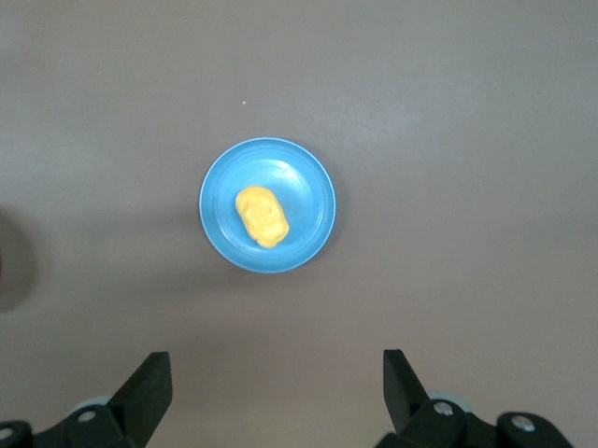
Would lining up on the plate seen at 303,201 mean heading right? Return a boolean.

True

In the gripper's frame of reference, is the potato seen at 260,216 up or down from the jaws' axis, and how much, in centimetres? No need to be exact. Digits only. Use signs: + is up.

3

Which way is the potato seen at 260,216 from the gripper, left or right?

left

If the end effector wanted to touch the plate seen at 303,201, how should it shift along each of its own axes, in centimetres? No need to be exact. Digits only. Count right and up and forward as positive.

(2, 5, 38)

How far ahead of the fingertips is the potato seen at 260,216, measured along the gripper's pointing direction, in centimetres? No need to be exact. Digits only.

35

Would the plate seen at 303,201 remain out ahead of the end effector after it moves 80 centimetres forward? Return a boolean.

False

